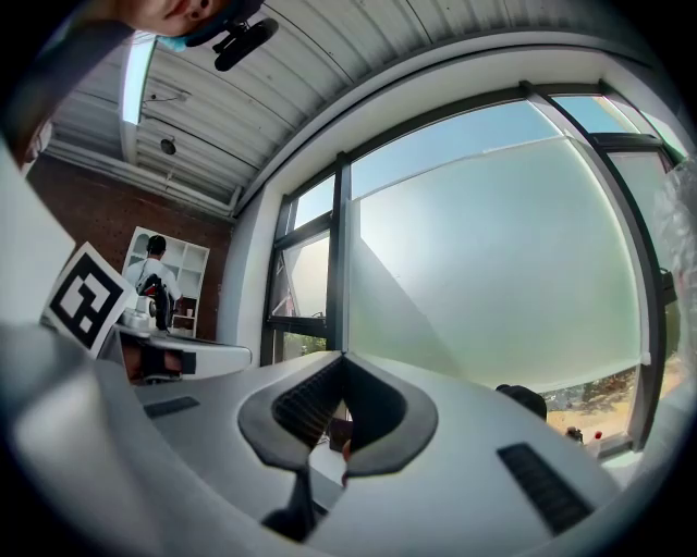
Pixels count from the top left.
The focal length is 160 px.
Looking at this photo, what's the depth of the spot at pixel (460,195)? Roughly 0.723 m.
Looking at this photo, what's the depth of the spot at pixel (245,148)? Roughly 1.411 m.
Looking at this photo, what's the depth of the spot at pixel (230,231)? Roughly 2.243 m.
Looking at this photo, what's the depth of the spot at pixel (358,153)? Roughly 1.263 m.
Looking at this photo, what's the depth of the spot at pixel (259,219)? Roughly 1.569 m.
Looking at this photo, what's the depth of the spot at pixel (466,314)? Roughly 0.618 m.
